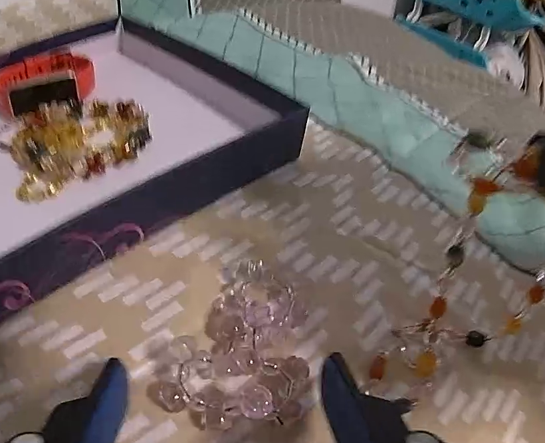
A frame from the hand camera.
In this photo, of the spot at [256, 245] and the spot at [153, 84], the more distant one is the spot at [153, 84].
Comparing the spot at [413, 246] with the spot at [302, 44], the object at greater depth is the spot at [302, 44].
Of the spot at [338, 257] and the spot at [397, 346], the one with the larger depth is the spot at [338, 257].
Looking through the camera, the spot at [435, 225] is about 193 mm away.
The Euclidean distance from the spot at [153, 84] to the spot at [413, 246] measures 187 mm.
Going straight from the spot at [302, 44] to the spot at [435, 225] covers 216 mm.
